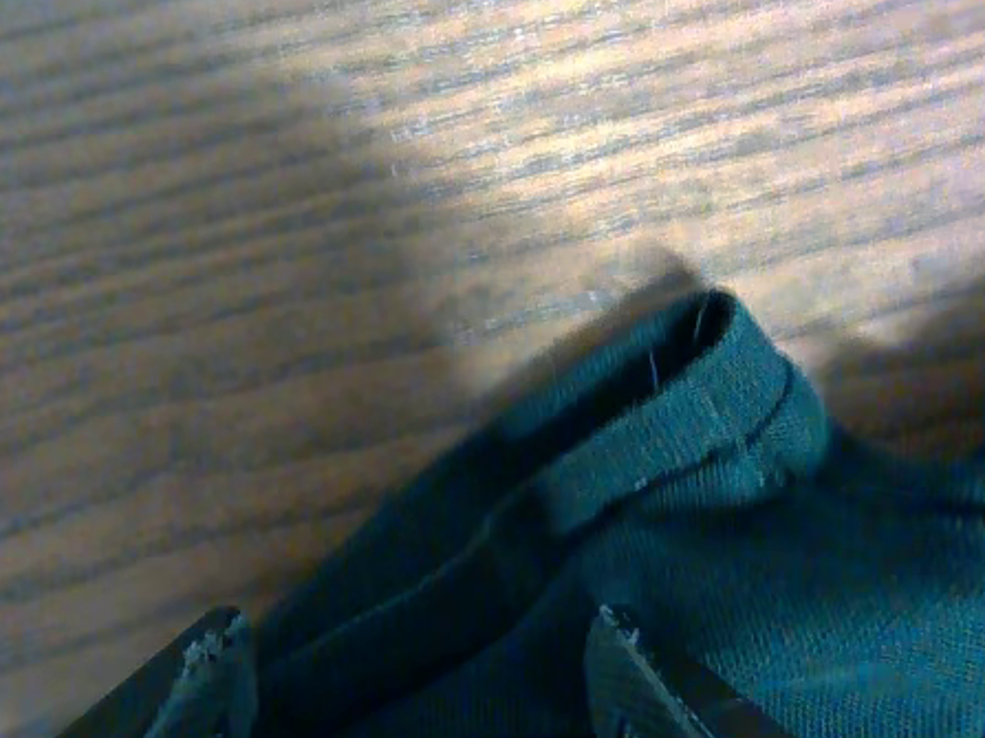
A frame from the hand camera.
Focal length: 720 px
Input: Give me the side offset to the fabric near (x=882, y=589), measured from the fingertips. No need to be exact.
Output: right: 6cm
